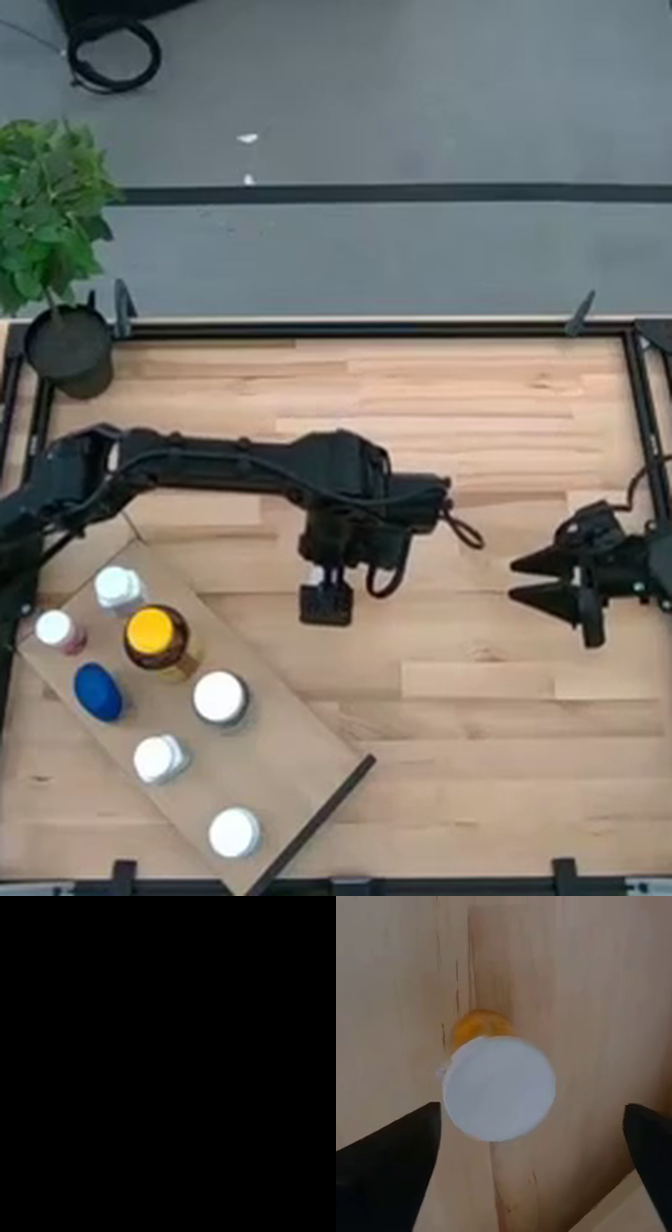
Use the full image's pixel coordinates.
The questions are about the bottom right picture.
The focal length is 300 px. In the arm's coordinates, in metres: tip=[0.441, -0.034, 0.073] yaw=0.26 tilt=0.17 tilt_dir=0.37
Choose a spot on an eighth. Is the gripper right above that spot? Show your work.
Eighth: at (498, 1087)
Spot straight below the gripper: (531, 1105)
Gap right in the picture ≈ -0.014 m
Gap up in the picture ≈ 0.009 m
Picture right, in the arm's axes = (cos(yaw), sin(yaw)) = (cos(0.26), sin(0.26)) = (0.966, 0.257)
Picture up, in the arm's axes = (-sin(yaw), cos(yaw)) = (-0.257, 0.966)
Move = gap right · picture right + gap up · picture up = -0.014 · (0.966, 0.257) + 0.009 · (-0.257, 0.966) = (-0.016, 0.005) m
Target = tip + move = (0.441, -0.034) + (-0.016, 0.005) = (0.425, -0.029) m
Distance to move = √((-0.016)² + 0.005²) = 0.017 m
Lined up (within 0.02 m)? 0.017 < 0.02, so yes
